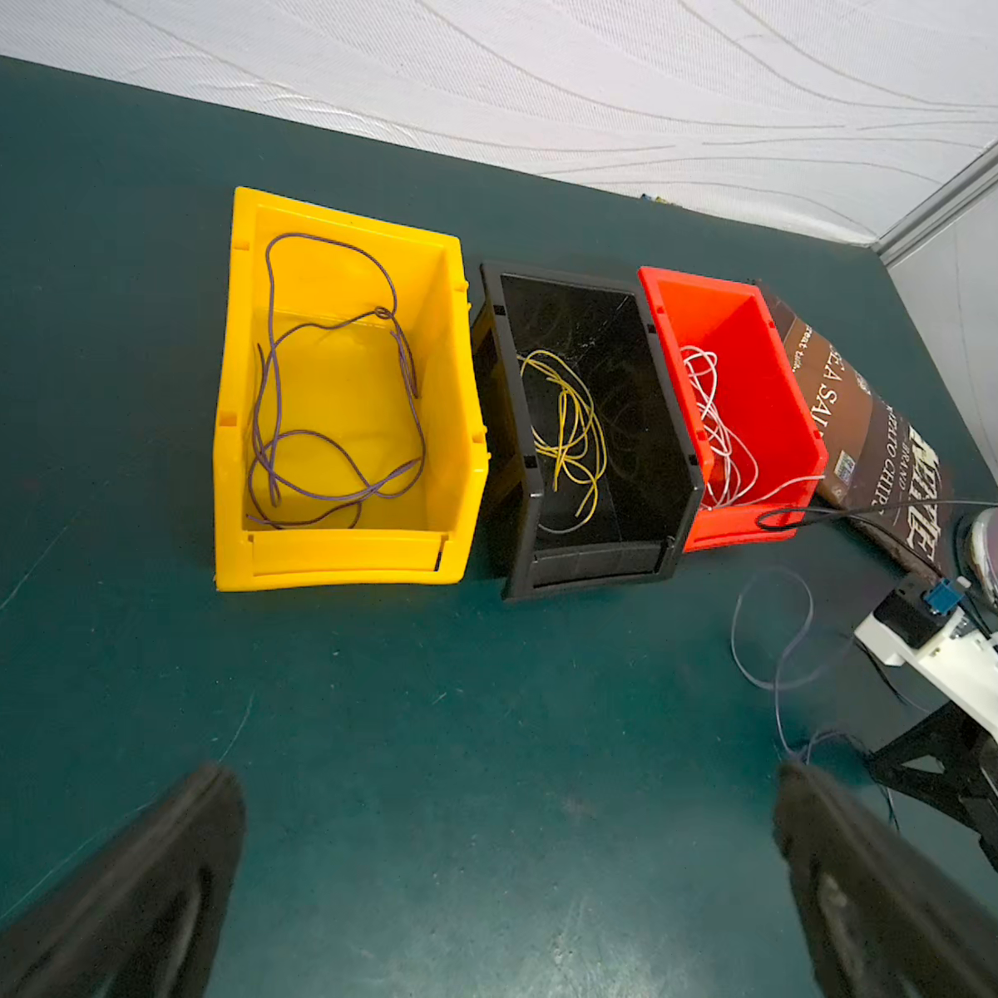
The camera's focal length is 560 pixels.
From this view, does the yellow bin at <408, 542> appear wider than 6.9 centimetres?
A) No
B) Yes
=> B
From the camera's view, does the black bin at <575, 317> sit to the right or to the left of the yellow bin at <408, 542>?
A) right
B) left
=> A
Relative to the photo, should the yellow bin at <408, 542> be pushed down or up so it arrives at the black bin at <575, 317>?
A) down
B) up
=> B
